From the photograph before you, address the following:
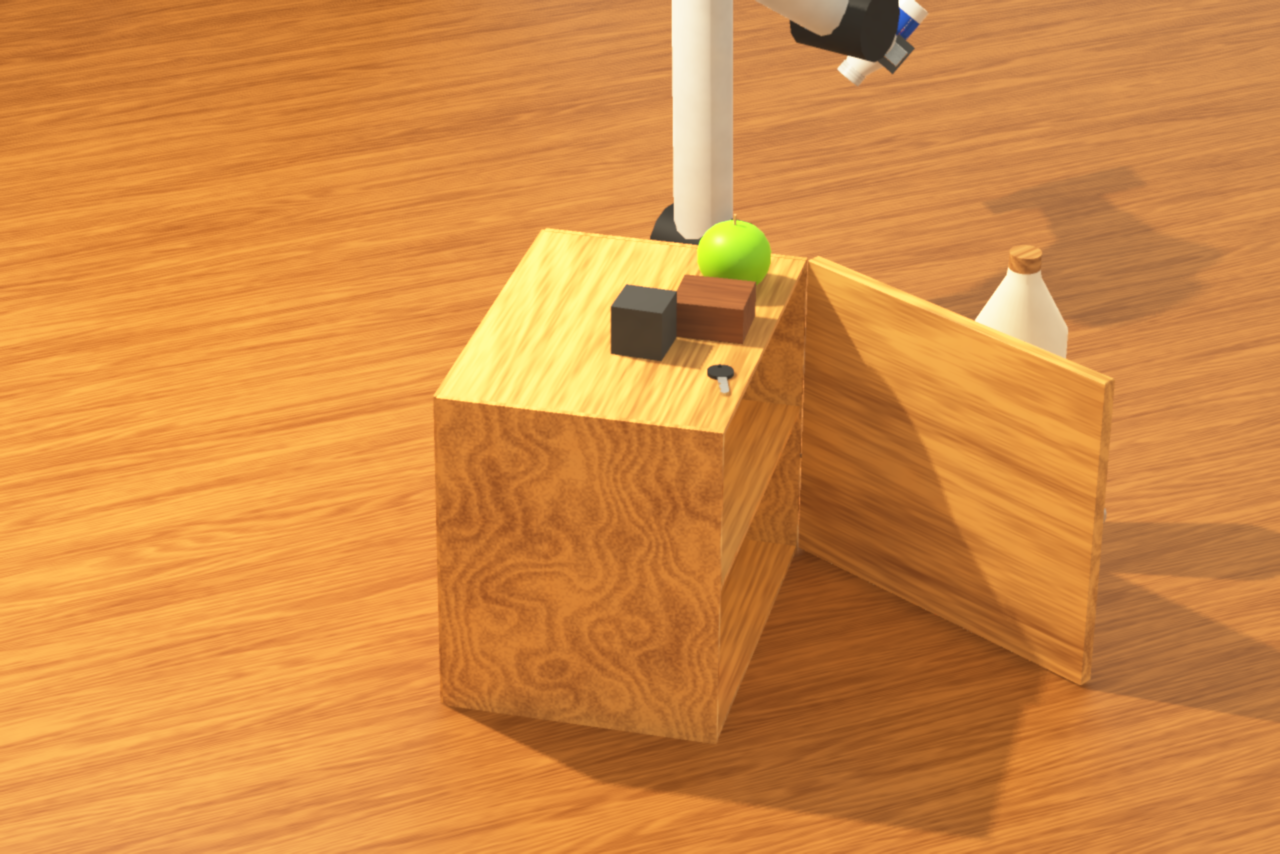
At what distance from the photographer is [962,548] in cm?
314.3

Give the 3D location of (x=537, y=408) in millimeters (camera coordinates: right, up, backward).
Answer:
(-86, 16, -2900)

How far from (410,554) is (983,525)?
56.2 centimetres

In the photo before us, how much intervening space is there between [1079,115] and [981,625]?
4.105 ft

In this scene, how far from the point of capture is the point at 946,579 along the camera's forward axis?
317.3cm

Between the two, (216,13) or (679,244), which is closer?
(679,244)

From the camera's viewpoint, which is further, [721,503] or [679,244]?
[679,244]

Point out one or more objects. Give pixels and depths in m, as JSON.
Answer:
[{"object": "cube", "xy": [643, 322], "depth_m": 2.967}, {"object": "key", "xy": [721, 376], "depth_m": 2.947}]

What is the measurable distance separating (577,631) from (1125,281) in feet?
3.574

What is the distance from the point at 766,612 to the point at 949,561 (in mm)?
177

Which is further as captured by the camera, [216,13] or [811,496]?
[216,13]

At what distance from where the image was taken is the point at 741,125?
13.829ft

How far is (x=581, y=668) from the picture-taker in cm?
300.7

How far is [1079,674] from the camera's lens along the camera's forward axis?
10.136ft

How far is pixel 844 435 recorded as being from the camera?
3.206 metres

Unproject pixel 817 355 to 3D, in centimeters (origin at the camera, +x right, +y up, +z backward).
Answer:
(16.5, 6.6, -319.6)

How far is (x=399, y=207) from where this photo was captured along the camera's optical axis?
157.29 inches

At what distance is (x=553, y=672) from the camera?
3.016 meters
